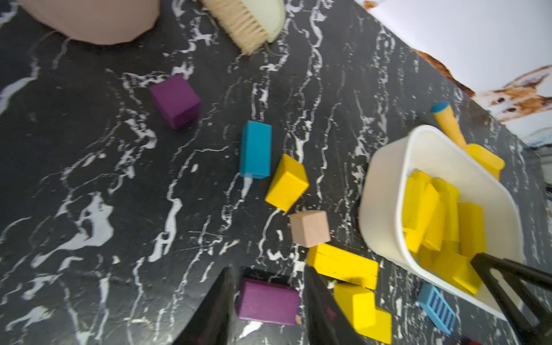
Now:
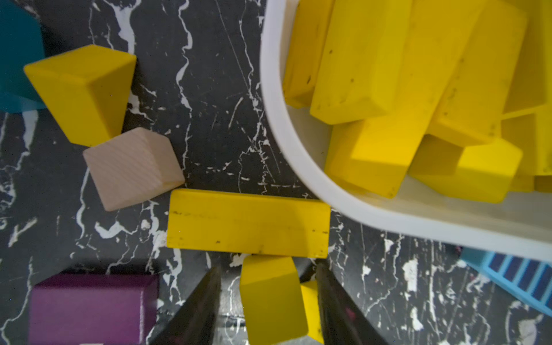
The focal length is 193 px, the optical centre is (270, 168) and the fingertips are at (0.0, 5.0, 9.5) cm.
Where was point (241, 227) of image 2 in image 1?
[345, 267]
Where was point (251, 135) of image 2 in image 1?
[343, 218]
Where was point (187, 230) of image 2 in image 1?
[323, 263]
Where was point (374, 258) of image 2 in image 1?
[385, 294]
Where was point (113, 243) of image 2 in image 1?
[274, 264]
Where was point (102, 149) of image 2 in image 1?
[310, 217]
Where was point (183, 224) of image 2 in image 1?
[322, 260]
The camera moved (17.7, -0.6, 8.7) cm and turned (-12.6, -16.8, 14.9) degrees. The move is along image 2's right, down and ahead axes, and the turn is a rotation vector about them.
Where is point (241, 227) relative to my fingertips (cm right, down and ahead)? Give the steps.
Same point in image 1: (345, 267)
Lens distortion: small
Corrected for the turn = (345, 267) rotated by (12.6, 16.8, -14.9) degrees = (432, 200)
Shift in x = 432 − 241 = 191 px
Pixels from centre = 432 − 270 = 162 px
Depth = (focal length × move right − pixels from centre × move ahead) ÷ shift = (193 × 17.7 − 162 × 8.7) ÷ 191 = (3416.1 − 1409.4) ÷ 191 = 2006.7 ÷ 191 = 10.5 cm
Right of the camera ≈ -1.6 cm
Down from the camera ≈ 3.0 cm
Offset = (right, down, depth) − fingertips = (-1.6, 3.0, 10.5) − (0.0, 5.0, 9.5) = (-1.6, -2.0, 1.0) cm
Would closing now pinch that exact spot? no
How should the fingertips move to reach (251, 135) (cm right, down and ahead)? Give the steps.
Same point in image 1: (343, 218)
Lens distortion: small
Corrected for the turn = (343, 218) rotated by (12.6, 16.8, -14.9) degrees = (422, 148)
Shift in x = 422 − 251 = 171 px
Pixels from centre = 422 − 270 = 152 px
Depth = (focal length × move right − pixels from centre × move ahead) ÷ shift = (193 × 17.7 − 152 × 8.7) ÷ 171 = (3416.1 − 1322.4) ÷ 171 = 2093.7 ÷ 171 = 12.2 cm
Right of the camera ≈ -1.2 cm
Down from the camera ≈ -1.9 cm
Offset = (right, down, depth) − fingertips = (-1.2, -1.9, 12.2) − (0.0, 5.0, 9.5) = (-1.2, -6.9, 2.7) cm
Would closing now pinch that exact spot? no
